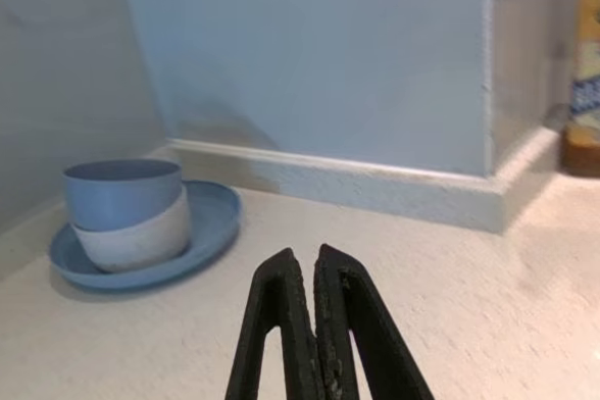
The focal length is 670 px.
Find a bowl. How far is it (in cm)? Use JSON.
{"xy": [121, 192], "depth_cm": 56.5}
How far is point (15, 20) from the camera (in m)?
0.65
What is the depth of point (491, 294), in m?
0.49
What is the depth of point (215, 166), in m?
0.75
